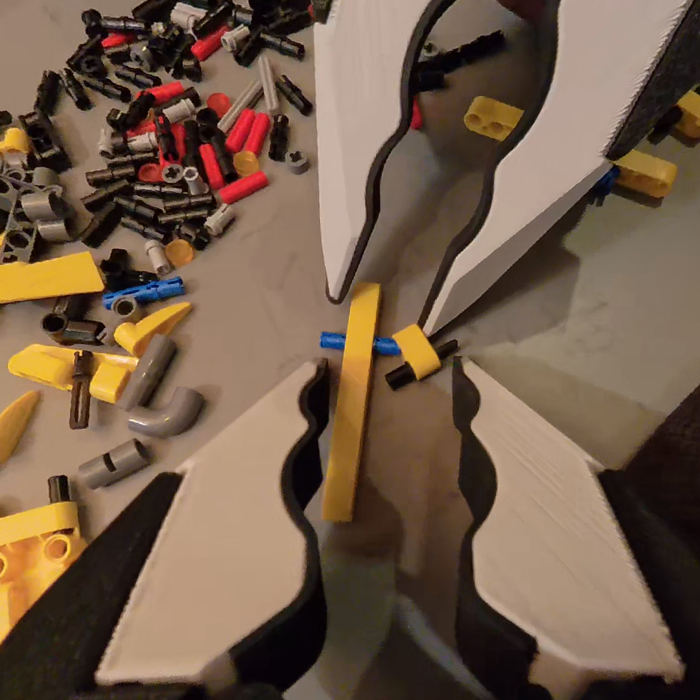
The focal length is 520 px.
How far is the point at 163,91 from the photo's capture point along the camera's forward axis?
0.200m

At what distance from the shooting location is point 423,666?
0.123m

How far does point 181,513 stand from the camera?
0.278 ft

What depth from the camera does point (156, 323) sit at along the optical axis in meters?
0.163

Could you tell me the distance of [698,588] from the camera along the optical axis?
6.5cm

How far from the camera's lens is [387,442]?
0.485ft

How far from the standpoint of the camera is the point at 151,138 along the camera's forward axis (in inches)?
7.54

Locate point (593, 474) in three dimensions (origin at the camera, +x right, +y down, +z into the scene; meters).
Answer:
(0.044, 0.023, 0.088)

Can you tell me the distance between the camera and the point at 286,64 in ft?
0.681

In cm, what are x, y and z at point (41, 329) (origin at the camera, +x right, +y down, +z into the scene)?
(-9.3, -0.4, 17.2)

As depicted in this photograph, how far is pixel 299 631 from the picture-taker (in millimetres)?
67

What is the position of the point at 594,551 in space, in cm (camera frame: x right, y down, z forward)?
(3.7, 3.0, 7.2)
